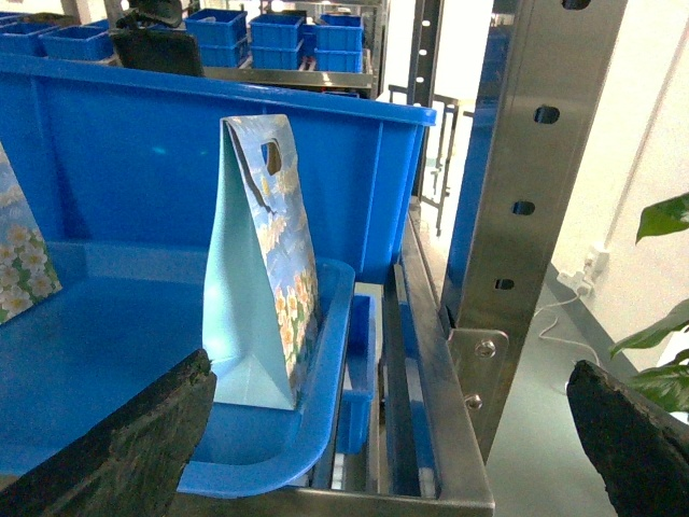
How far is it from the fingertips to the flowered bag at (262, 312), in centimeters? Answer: The flowered bag at (262, 312) is 14.3 cm away.
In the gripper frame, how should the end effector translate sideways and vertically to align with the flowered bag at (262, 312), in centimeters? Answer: Move 6.0 cm to the left and 6.7 cm down.
